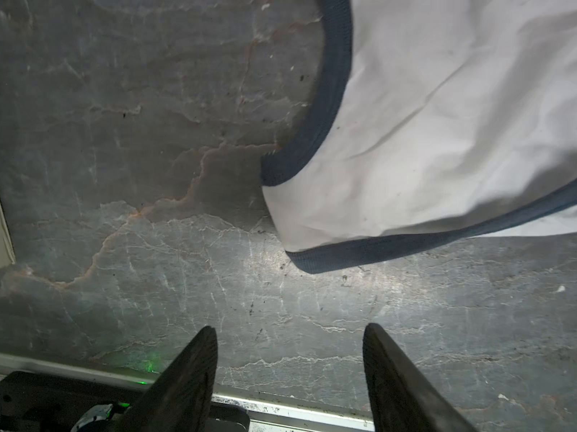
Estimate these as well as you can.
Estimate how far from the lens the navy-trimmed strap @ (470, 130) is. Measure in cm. 15.5
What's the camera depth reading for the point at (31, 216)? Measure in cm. 17.9
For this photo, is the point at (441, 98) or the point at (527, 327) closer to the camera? point at (441, 98)
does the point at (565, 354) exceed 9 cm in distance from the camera Yes
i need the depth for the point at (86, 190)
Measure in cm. 17.4
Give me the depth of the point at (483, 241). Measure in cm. 17.1
